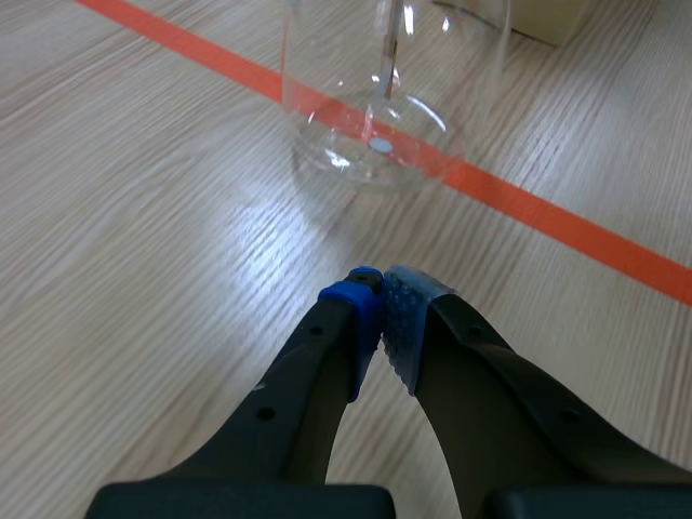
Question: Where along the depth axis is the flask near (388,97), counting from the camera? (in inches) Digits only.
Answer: 9.4

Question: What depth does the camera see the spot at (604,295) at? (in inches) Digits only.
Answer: 7.1

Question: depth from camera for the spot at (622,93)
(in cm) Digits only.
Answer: 25.4

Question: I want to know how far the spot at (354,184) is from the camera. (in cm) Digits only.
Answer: 20.5

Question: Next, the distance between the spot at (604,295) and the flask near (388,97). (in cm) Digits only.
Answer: 15.1

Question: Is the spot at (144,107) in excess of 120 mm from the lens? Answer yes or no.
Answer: yes

